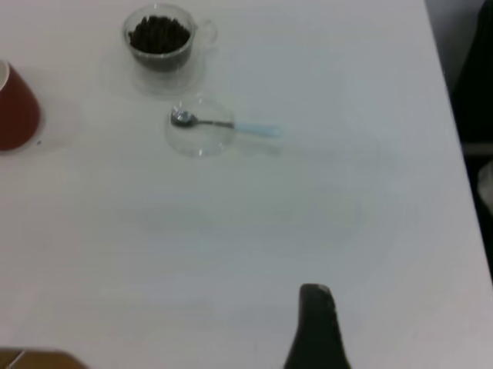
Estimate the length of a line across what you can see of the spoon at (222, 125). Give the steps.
Real span: about 13.7 cm
Opposite edges: (170, 116), (280, 136)
Span in pixels = sqrt((280 - 170)^2 + (136 - 116)^2) = 112 px
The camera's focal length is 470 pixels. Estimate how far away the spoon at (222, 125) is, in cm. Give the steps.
Distance from the camera = focal length * real span / span in pixels = 470 * 13.7 / 112 = 57.5 cm
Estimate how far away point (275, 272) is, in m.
0.497
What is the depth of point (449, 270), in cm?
50.0
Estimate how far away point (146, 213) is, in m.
0.524
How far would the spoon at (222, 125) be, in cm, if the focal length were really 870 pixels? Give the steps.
Distance from the camera = focal length * real span / span in pixels = 870 * 13.7 / 112 = 106.4 cm
